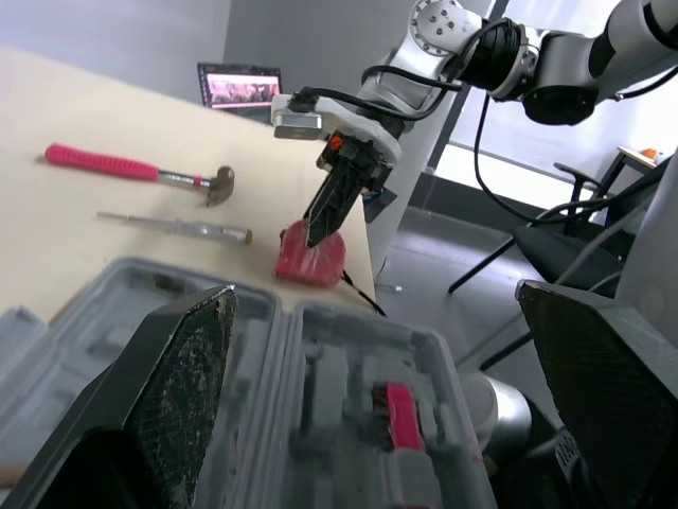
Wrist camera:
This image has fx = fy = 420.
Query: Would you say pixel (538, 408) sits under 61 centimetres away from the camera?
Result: Yep.
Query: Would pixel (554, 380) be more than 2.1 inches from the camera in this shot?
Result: Yep.
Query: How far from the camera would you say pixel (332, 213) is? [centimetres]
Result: Pixel (332, 213) sits about 34.6 centimetres away.
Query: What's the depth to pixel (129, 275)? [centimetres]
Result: Close to 27.6 centimetres.
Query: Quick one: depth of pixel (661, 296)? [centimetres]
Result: It's about 21.5 centimetres away.
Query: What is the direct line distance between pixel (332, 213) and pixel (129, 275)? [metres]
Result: Somewhere around 0.158 metres.
